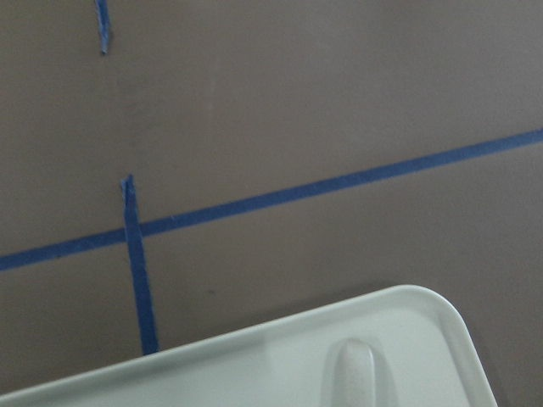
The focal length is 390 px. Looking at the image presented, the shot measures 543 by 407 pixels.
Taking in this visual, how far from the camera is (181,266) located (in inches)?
9.68

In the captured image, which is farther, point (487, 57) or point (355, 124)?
point (487, 57)

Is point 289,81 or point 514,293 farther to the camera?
point 289,81

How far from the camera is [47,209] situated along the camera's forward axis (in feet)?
0.835

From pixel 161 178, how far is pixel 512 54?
0.932ft

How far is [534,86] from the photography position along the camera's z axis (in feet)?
0.977

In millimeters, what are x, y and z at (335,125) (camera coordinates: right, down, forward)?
(45, -58, 282)

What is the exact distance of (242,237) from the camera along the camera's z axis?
253mm

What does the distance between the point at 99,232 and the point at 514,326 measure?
0.265m

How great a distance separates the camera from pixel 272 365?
0.228m

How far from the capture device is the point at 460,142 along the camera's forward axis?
0.920 ft

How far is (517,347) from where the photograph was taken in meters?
0.237

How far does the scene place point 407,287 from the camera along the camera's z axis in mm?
240

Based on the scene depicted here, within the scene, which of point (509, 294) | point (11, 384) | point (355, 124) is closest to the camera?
point (11, 384)

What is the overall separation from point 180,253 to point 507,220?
0.711 ft

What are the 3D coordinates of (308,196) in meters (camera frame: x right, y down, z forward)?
(0.024, -0.006, 0.264)

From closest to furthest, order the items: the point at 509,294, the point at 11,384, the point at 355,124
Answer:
the point at 11,384, the point at 509,294, the point at 355,124

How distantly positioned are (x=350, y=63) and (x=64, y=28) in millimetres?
221

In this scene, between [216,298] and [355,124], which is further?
[355,124]

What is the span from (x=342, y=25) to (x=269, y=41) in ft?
0.196

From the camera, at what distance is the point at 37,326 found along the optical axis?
0.232 meters

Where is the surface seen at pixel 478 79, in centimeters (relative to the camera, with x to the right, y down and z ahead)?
(15.6, -9.6, 29.9)

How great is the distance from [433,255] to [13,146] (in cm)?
28.9
